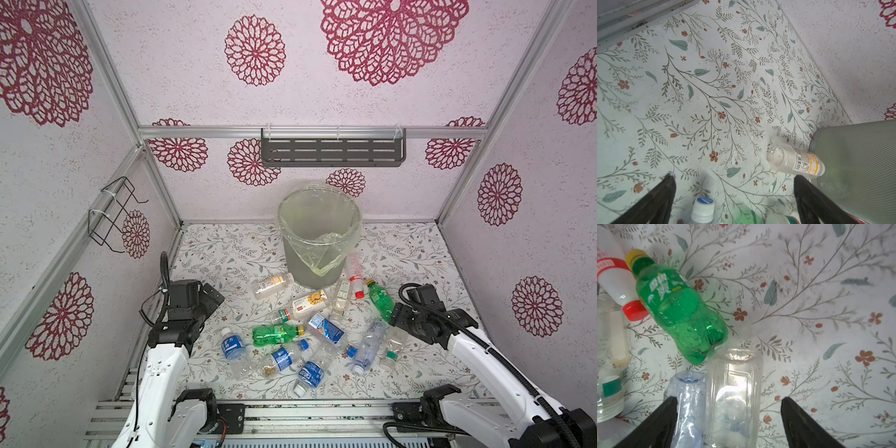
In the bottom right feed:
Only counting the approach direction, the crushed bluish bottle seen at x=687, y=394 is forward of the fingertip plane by 0.039 m.
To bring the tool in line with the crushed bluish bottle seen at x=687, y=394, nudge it left.
